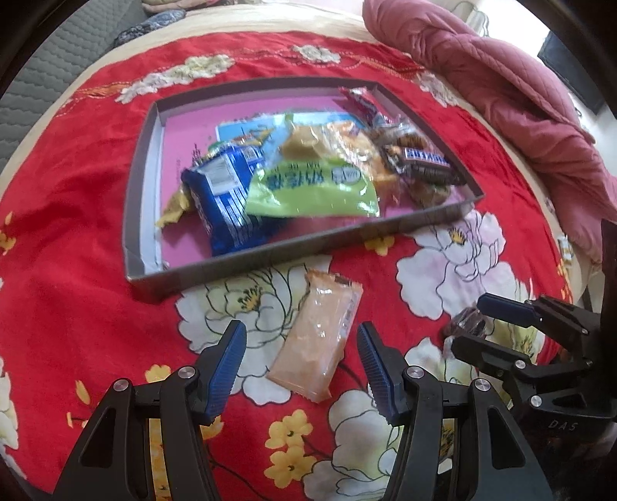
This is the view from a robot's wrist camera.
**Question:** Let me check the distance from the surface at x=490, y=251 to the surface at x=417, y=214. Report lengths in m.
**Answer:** about 0.115 m

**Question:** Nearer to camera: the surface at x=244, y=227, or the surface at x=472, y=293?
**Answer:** the surface at x=244, y=227

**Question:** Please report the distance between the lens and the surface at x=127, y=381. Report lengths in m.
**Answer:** about 0.062 m

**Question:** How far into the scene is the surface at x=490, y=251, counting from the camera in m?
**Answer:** about 0.186 m

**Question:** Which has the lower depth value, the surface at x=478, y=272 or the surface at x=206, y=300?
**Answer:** the surface at x=206, y=300

